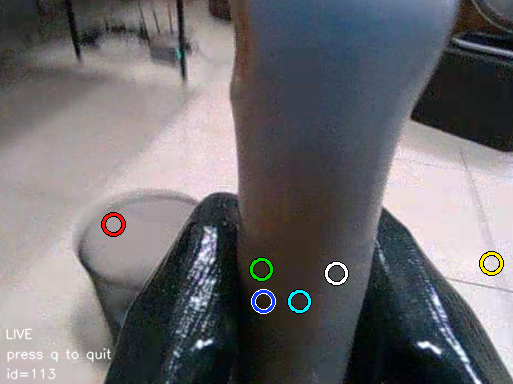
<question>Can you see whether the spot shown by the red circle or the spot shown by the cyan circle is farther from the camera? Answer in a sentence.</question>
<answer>The spot shown by the red circle sits farther back.</answer>
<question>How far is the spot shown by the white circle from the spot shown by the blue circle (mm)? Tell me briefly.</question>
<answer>Somewhere around 11 mm.</answer>
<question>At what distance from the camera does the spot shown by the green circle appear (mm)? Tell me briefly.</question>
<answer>Approximately 60 mm.</answer>
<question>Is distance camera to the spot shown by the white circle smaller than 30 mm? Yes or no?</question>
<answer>no</answer>
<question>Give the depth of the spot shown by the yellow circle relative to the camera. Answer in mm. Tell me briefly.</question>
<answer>1024 mm or so.</answer>
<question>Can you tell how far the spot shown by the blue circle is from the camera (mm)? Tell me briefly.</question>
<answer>Around 62 mm.</answer>
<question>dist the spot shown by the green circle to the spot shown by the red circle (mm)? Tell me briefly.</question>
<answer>Straight line: 773 mm.</answer>
